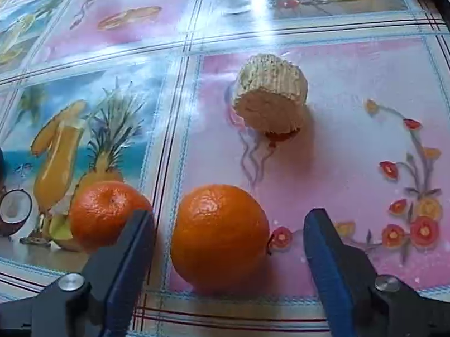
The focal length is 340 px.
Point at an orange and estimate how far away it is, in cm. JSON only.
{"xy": [220, 236], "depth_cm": 10.1}
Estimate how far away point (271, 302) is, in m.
0.11
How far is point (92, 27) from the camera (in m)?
0.24
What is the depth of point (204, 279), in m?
0.10
